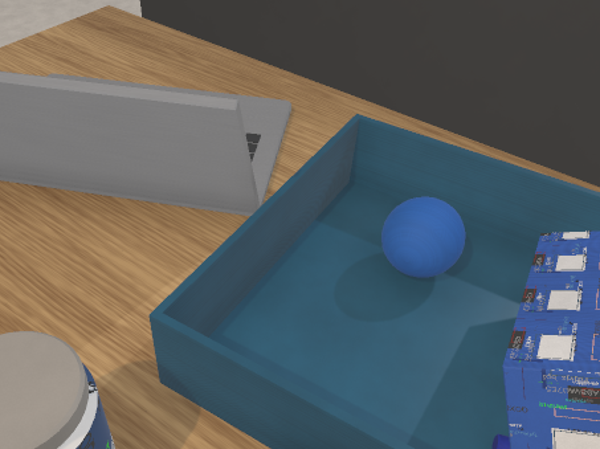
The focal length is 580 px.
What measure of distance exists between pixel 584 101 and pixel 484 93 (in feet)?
0.357

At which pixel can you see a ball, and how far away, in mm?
(423,237), 463 mm

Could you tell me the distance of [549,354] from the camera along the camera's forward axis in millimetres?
316

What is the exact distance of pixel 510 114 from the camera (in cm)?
73.0

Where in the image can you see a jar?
(25, 437)

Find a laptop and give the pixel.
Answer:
(78, 130)

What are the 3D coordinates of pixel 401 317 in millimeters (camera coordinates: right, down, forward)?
(81, 75, 470)

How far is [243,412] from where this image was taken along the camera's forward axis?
366mm

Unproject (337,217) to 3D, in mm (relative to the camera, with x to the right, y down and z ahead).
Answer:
(34, -5, 561)

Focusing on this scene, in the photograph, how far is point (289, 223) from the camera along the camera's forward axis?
19.69 inches

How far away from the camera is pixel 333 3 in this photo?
0.792m

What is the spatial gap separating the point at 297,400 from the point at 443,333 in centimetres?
17.7

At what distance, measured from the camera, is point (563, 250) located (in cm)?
43.0

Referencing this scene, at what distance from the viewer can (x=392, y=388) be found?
1.366 ft

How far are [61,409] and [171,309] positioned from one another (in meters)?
0.114

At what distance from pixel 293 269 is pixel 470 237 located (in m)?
0.171

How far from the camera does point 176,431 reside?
14.87 inches
